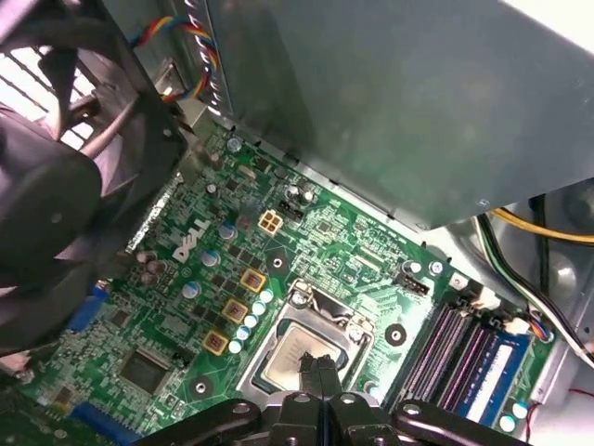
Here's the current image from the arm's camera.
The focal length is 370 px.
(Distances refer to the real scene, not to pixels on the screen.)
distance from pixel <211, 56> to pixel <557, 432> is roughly 266 mm
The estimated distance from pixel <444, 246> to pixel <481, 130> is 123 mm.
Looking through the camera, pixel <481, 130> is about 107 mm away.
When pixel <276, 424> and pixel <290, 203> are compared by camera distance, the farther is pixel <290, 203>.
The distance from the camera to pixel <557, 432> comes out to 205 mm.
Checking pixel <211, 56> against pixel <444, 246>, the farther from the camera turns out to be pixel <444, 246>.
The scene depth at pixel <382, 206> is 210 mm.
